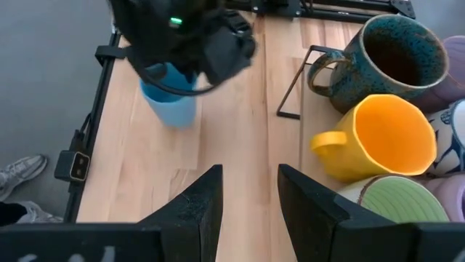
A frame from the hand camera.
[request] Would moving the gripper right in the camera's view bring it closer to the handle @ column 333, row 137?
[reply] Yes
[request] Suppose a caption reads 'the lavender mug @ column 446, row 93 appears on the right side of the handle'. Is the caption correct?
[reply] Yes
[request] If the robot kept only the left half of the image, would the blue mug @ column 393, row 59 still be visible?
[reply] No
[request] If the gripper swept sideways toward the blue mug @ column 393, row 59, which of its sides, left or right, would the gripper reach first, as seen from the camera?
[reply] Left
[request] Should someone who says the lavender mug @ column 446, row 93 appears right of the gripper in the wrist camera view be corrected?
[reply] No
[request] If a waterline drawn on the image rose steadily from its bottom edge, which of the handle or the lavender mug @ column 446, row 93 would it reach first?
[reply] The handle
